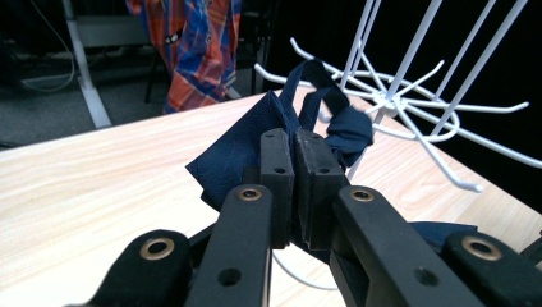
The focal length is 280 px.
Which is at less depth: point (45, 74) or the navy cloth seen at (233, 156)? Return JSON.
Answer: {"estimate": "navy cloth seen at (233, 156)"}
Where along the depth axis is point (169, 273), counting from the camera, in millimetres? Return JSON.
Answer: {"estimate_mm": 53}
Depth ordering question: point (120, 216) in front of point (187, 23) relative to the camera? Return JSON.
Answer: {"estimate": true}
